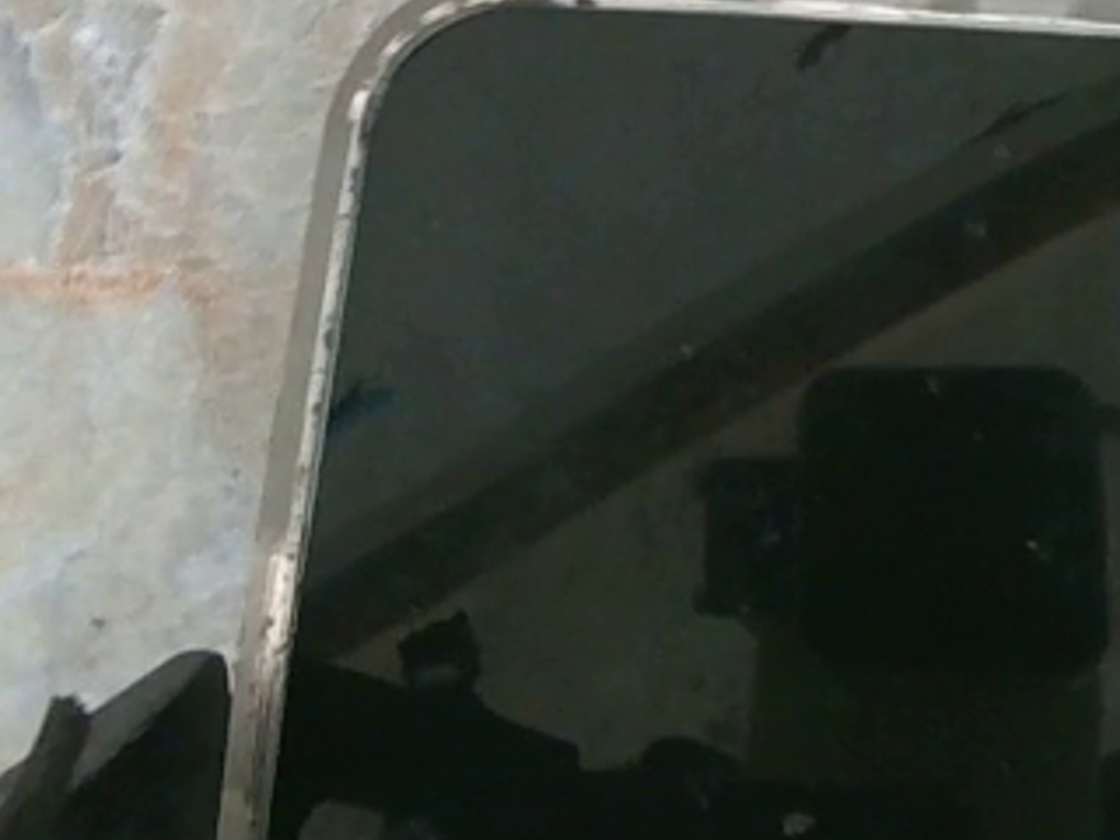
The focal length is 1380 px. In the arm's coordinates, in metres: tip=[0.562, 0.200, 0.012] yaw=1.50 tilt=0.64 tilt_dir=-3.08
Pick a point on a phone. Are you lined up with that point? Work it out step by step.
Phone: at (803, 631)
Going straight down, the gripper lands at: (792, 714)
Offset right in the image ≈ 0.001 m
Offset up in the image ≈ 0.006 m
Image right, in the arm's axes = (cos(yaw), sin(yaw)) = (cos(1.50), sin(1.50)) = (0.071, 0.997)
Image up, in the arm's axes = (-sin(yaw), cos(yaw)) = (-0.997, 0.071)
Move = offset right * image right + offset up * image up = 0.001 * (0.071, 0.997) + 0.006 * (-0.997, 0.071) = (-0.006, 0.001) m
Goal = tip + move = (0.562, 0.200) + (-0.006, 0.001) = (0.556, 0.201) m
Length of the move = sqrt((-0.006)^2 + 0.001^2) = 0.006 m
Lined up (within 0.02 m)? 0.006 < 0.02, so yes
